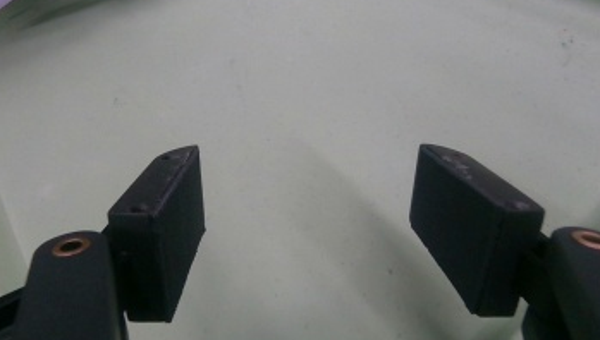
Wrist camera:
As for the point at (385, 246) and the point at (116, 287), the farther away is the point at (385, 246).
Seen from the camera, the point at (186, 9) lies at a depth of 23.4 cm.
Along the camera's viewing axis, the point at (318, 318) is 12.5 cm out.
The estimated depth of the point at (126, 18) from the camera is 24.8 cm.
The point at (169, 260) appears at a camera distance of 7.2 cm.
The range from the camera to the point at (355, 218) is 14.0 cm.
